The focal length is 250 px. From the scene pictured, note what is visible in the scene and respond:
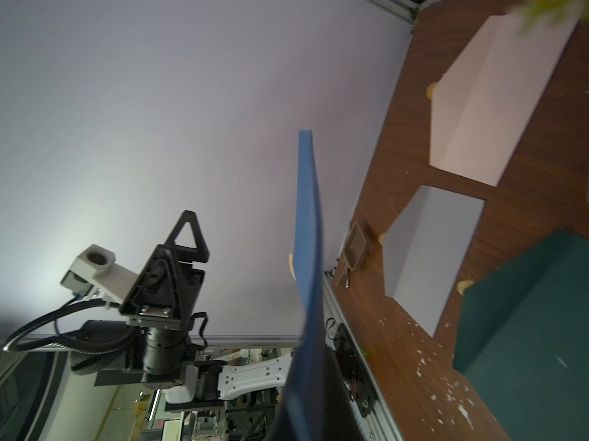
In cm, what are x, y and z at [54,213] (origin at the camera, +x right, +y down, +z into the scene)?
(-58.4, -1.6, 61.0)

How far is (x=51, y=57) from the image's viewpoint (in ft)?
1.682

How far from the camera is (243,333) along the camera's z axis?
0.855 meters

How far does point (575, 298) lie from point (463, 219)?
0.555 ft

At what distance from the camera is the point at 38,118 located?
0.540 meters

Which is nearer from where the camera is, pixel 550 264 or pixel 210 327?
pixel 550 264

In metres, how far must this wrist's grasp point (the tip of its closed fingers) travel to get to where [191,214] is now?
0.298

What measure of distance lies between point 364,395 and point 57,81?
35.73 inches

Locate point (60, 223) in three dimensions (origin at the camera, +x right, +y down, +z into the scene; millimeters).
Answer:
(-580, 6, 621)

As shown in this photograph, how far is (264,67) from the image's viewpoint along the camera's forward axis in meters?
0.589

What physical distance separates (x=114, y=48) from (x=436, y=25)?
716 millimetres

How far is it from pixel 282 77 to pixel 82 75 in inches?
17.01

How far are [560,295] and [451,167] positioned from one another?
0.798 feet

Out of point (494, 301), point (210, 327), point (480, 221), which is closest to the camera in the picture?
point (494, 301)

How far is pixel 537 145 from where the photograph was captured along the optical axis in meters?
0.322

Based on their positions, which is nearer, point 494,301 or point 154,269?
point 154,269

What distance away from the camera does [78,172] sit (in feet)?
1.934

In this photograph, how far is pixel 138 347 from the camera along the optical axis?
32.9cm

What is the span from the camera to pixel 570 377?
25.1cm

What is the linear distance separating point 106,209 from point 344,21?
72.1 centimetres

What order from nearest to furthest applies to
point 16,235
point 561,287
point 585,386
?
point 585,386, point 561,287, point 16,235

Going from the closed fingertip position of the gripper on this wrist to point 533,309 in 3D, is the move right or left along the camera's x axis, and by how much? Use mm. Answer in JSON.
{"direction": "right", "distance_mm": 284}

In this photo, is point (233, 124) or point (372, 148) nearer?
point (233, 124)

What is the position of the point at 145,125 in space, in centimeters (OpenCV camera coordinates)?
(-34.9, -20.8, 58.8)

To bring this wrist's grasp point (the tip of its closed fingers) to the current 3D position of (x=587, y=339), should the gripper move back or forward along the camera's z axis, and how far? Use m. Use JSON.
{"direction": "forward", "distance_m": 0.150}

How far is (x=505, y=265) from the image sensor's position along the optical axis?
330mm

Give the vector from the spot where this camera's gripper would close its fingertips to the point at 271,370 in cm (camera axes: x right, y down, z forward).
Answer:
(-5.0, 25.5, 44.4)
